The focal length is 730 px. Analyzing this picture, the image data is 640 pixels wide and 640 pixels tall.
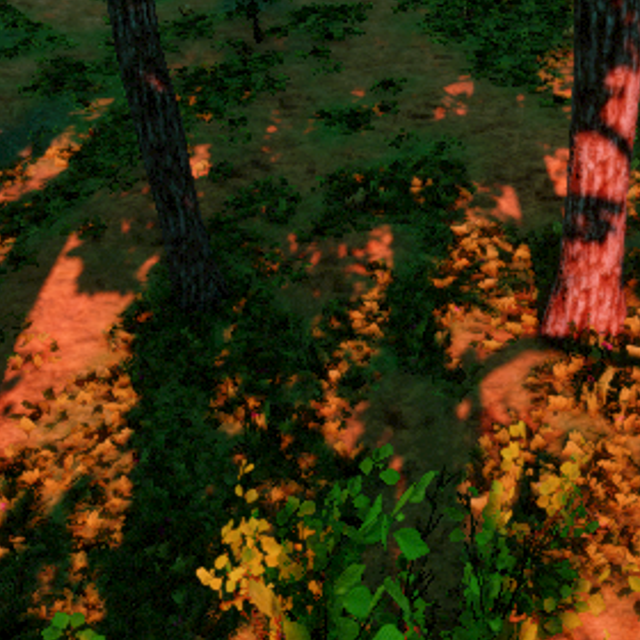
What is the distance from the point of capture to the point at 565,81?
15966mm

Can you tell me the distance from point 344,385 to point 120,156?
26.5 feet

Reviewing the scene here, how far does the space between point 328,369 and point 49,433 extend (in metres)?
3.76

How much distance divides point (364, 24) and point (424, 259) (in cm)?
1057

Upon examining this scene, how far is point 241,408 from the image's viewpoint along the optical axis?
9.95 metres

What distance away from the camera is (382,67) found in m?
17.9

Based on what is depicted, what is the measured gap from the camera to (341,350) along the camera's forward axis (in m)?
10.5

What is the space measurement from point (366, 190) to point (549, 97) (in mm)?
5312

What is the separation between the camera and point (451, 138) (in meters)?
14.9

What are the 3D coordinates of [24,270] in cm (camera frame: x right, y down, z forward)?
(-478, -81, 1268)

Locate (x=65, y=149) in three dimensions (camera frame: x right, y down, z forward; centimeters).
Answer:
(-514, -351, 1579)

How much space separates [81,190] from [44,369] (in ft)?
15.5

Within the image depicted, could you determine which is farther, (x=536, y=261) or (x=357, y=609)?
(x=536, y=261)

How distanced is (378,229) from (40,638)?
7.95 m

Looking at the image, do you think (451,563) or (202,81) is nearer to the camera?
(451,563)

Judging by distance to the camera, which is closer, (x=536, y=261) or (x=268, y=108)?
(x=536, y=261)

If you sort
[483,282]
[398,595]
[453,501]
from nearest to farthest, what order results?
1. [398,595]
2. [453,501]
3. [483,282]

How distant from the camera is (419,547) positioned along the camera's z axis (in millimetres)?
1754

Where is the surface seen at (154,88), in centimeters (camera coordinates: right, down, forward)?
(-205, -295, 963)

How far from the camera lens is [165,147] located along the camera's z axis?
33.0 feet

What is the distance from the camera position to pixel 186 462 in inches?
369

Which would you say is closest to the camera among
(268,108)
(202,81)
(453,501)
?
(453,501)

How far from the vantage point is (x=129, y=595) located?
8.15 metres
